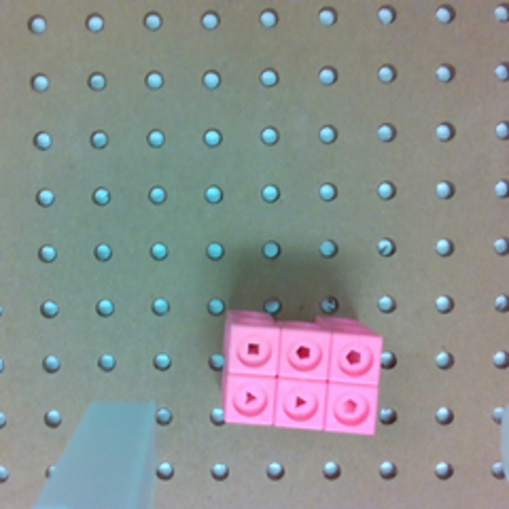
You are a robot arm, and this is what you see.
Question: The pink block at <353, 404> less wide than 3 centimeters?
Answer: yes

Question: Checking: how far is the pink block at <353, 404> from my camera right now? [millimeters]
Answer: The pink block at <353, 404> sits about 259 millimeters away.

